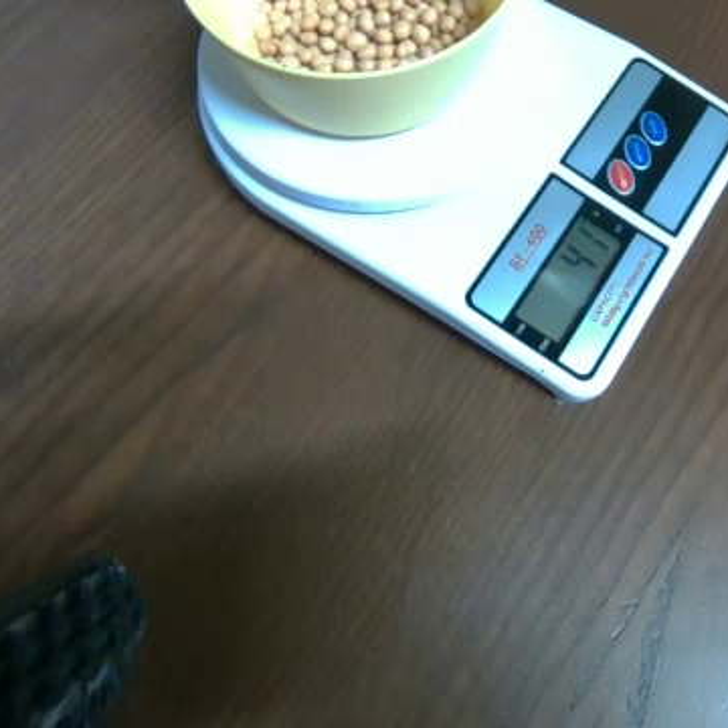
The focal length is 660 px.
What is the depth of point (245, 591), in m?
0.225
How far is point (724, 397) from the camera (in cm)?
25.3
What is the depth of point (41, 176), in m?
0.282
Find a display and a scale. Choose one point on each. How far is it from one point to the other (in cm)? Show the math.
Display: at (589, 251), depth: about 25.3 cm
Scale: at (520, 211), depth: about 25.4 cm
Difference in the image plane: about 3.1 cm
Depth difference = 25.4 - 25.3 = 0.1 cm
Total distance = sqrt(difference in the image plane^2 + depth difference^2) = sqrt(3.1^2 + 0.1^2) = 3.1 cm
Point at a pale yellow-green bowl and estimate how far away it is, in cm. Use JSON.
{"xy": [350, 104], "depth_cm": 21.6}
